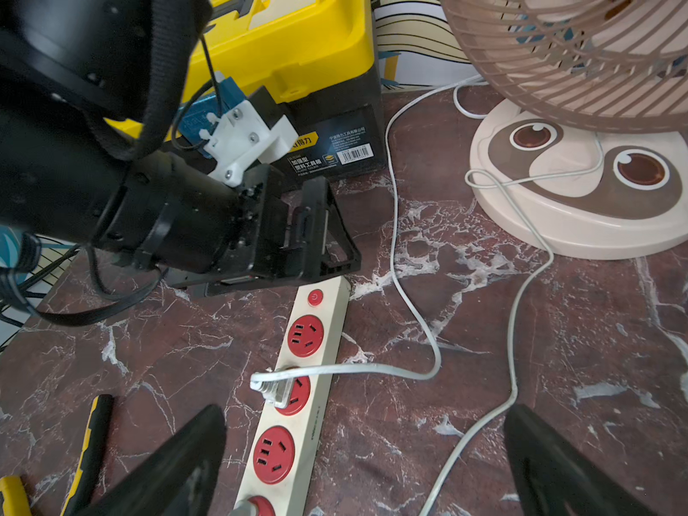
From the jaws, how far left or right is the white plug @ (277, 388), in mm? Positive means right.
Answer: -72
What distance separates the white plug @ (277, 388) from the camera, in mm?
Answer: 235
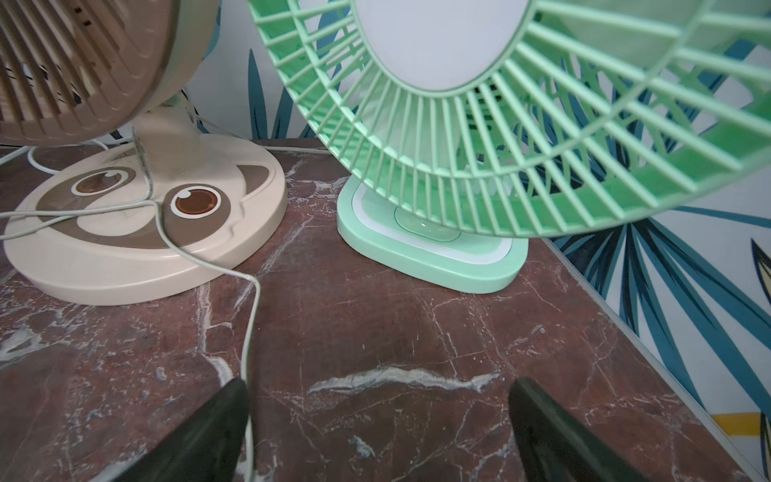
From the jaws, how far left or right is the beige fan @ (125, 250), in mm? Use signs: + is right.
Answer: -192
What distance separates the green fan @ (500, 125) from the camera, in mm?
Answer: 99
